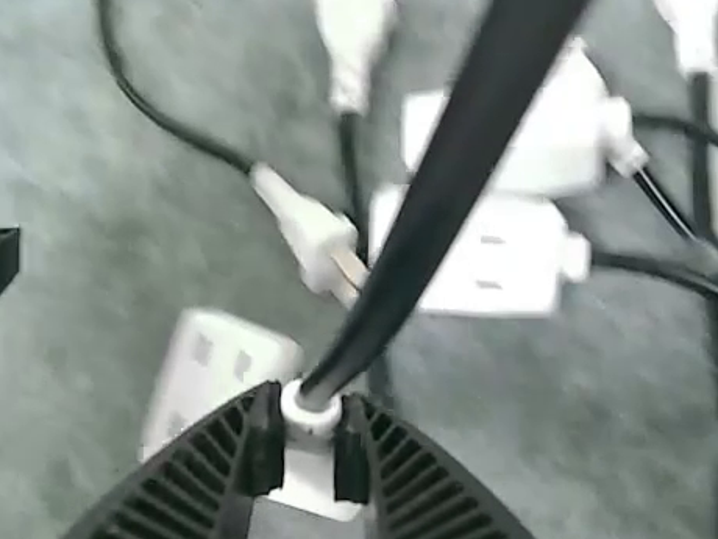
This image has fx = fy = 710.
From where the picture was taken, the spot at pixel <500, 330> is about 20.2 cm away.
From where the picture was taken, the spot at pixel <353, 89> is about 21.8 cm away.
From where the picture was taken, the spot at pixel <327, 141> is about 22.4 cm away.
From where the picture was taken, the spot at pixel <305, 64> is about 23.1 cm away.
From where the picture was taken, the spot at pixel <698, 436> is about 18.7 cm away.
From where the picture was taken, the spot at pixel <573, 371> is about 19.6 cm away.
